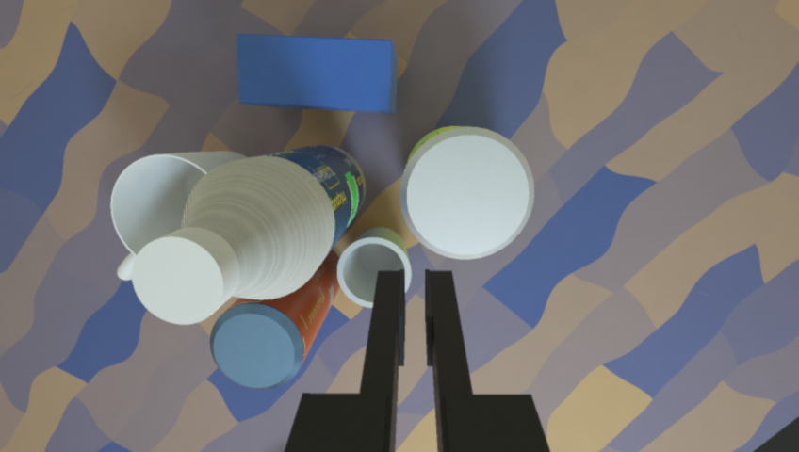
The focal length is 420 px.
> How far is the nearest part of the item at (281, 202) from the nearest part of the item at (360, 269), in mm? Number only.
10
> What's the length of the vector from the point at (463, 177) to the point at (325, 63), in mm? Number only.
110
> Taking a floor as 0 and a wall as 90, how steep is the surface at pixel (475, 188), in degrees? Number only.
0
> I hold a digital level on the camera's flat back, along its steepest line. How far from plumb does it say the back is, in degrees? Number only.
76
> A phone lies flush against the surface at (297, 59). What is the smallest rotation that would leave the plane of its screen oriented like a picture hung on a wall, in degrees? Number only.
90
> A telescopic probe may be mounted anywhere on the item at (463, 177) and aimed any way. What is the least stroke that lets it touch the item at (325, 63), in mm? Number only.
28
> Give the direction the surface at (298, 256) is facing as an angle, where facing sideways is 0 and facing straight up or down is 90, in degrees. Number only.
26
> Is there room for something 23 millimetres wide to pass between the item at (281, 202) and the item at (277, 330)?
nope
